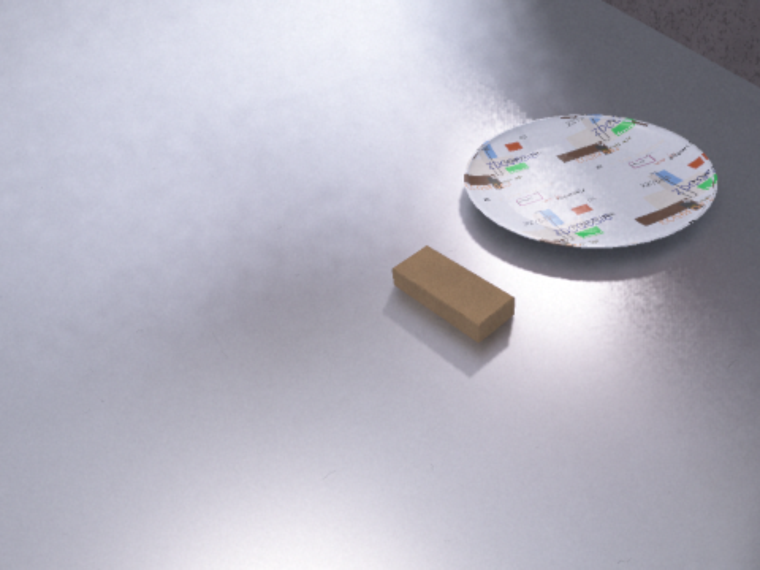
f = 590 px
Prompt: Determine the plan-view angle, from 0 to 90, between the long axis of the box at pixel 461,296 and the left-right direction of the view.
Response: 49°.

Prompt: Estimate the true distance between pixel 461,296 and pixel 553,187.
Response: 15.6 centimetres.

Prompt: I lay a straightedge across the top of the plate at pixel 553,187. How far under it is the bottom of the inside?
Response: 1.1 centimetres.

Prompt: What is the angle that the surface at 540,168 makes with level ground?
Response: 0°.

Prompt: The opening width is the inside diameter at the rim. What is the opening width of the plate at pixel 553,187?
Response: 17.9 centimetres.

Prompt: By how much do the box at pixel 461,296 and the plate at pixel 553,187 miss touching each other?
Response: 5.3 centimetres.

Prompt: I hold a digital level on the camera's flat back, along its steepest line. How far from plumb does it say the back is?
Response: 42°.

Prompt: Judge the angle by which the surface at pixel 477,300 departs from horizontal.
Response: 0°.

